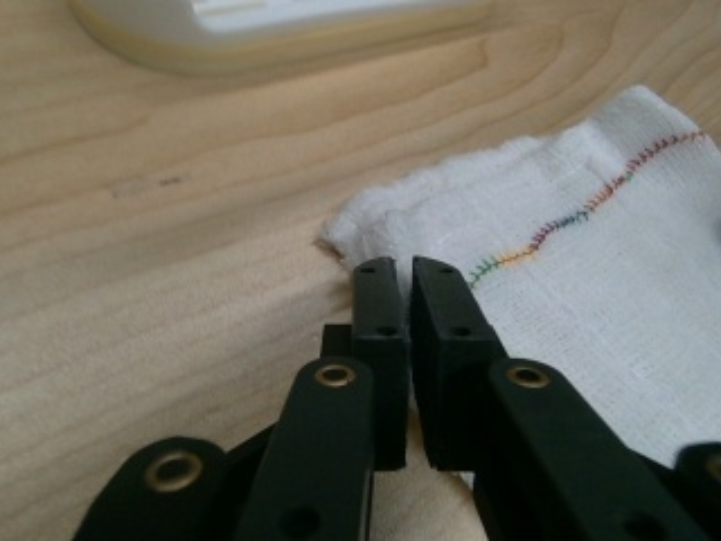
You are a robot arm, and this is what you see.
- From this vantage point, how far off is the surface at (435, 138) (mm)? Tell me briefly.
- That's 158mm.
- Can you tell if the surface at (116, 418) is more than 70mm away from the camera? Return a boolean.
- true
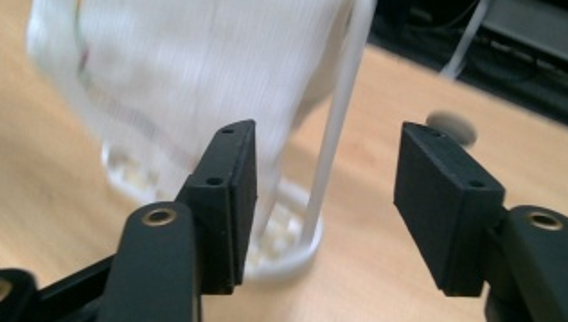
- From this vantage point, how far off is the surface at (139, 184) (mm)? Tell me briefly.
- That's 270mm.
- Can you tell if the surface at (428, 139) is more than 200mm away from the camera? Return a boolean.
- false
